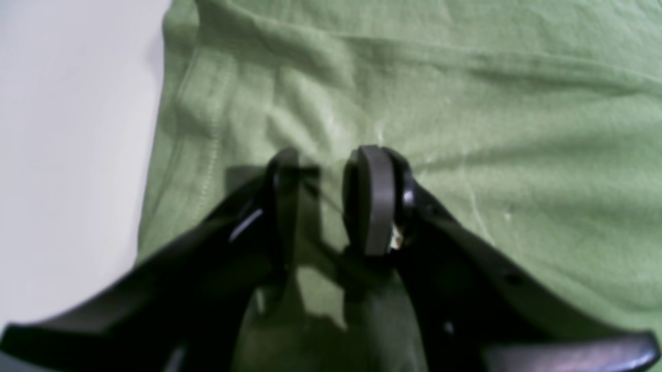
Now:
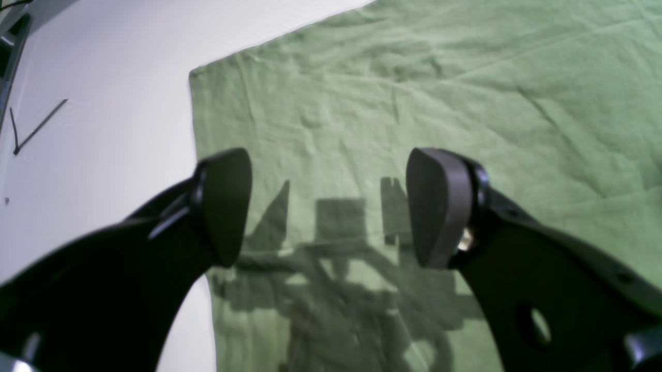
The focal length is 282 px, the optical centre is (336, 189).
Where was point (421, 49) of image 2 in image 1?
out of view
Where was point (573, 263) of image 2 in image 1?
on the gripper
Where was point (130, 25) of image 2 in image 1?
out of view
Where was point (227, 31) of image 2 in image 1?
out of view
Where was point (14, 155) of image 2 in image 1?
out of view
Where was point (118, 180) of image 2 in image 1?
out of view
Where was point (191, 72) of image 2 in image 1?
out of view
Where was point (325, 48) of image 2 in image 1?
out of view
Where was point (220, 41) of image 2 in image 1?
out of view
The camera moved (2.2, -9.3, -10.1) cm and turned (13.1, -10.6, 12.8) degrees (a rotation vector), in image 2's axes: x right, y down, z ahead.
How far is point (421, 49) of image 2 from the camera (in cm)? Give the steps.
Match in image 1: out of view, so can't triangulate
Depth ~ 22.4 cm
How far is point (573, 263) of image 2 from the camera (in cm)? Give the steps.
Match in image 1: it moves with the camera, so can't triangulate
Depth ~ 5.2 cm
